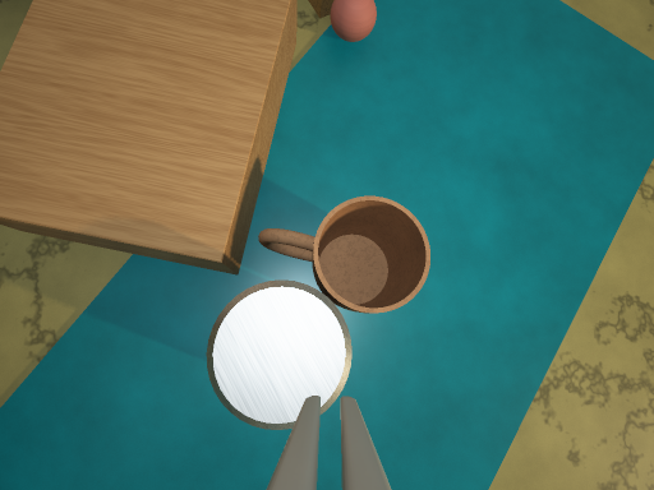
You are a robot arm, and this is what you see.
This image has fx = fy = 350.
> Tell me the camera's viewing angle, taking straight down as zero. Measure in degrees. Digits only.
13
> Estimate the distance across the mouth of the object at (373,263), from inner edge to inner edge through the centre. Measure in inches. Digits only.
3
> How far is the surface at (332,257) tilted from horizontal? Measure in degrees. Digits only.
0
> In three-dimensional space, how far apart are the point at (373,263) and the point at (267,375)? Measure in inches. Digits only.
6
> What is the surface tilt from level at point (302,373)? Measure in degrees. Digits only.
0
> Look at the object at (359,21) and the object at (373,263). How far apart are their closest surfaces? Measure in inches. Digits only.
7
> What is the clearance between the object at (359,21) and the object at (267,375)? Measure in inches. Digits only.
9
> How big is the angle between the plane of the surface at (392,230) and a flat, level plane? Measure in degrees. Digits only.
87
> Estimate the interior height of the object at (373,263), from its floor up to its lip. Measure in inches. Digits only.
3
